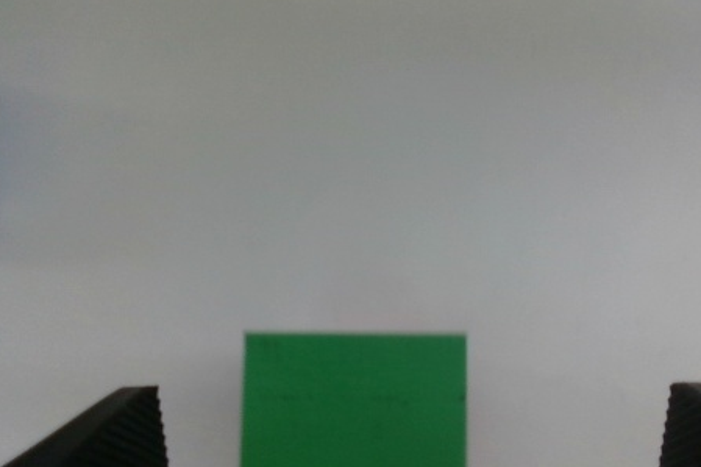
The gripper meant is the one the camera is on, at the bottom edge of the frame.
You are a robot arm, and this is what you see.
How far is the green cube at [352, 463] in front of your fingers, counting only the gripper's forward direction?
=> Estimated 25 mm.
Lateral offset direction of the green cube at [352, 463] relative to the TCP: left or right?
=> My answer: left.
